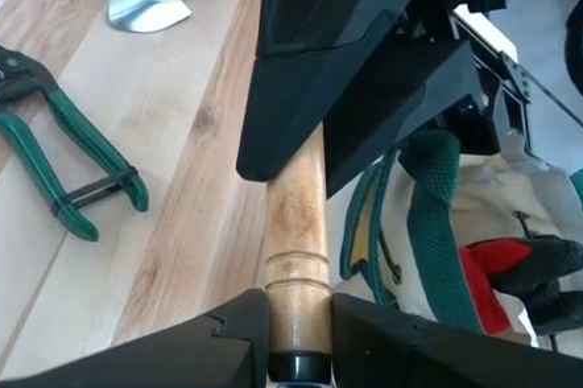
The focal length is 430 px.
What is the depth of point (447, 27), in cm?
14.4
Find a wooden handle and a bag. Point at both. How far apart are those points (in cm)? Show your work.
Wooden handle: at (294, 231), depth ≈ 10.5 cm
Bag: at (438, 201), depth ≈ 19.7 cm
Difference across the image ≈ 7.6 cm
Depth difference = 19.7 - 10.5 = 9.2 cm
Total distance = √(difference across the image² + depth difference²) = √(7.6² + 9.2²) = 11.9 cm
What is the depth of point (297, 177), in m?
0.111
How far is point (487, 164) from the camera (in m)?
0.267
